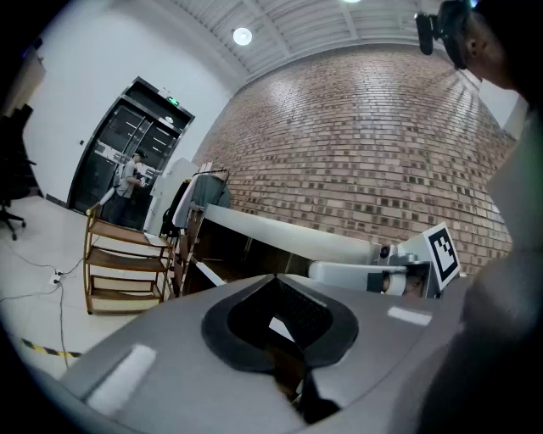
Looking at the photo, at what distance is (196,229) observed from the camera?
700 mm

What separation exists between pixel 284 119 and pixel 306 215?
1.277 metres

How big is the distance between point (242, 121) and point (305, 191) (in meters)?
2.018

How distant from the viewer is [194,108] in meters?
2.552

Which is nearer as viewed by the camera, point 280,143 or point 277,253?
point 277,253

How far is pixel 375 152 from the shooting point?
29.17 inches

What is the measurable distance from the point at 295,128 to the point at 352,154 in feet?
2.344

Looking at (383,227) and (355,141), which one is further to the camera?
(355,141)

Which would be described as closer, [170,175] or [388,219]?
[388,219]

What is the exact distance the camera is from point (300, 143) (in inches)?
44.25

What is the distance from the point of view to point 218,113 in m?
3.137

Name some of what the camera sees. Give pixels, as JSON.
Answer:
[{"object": "person", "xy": [130, 179]}]

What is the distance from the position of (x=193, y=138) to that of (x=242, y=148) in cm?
235.7

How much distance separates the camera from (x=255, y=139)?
1.548 meters

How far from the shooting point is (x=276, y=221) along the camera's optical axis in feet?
1.326

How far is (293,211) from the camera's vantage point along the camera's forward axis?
0.962 meters

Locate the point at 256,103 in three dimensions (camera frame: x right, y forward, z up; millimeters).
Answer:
(-301, 1997, 2135)

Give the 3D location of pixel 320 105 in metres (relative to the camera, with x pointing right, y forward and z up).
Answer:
(0.546, 1.147, 1.249)
